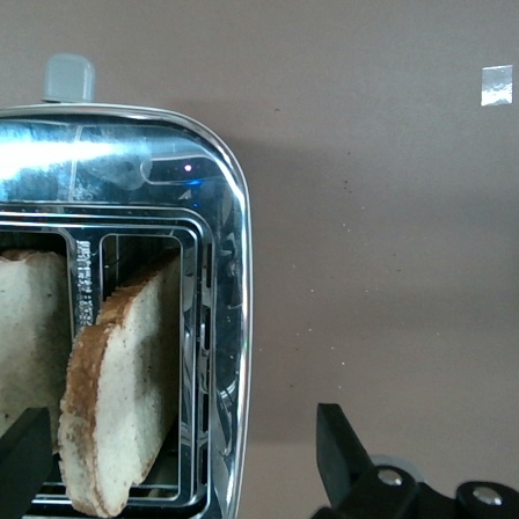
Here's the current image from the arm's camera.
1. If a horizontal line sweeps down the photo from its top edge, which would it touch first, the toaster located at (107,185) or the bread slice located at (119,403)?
The toaster
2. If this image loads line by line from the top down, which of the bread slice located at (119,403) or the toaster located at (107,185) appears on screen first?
The toaster
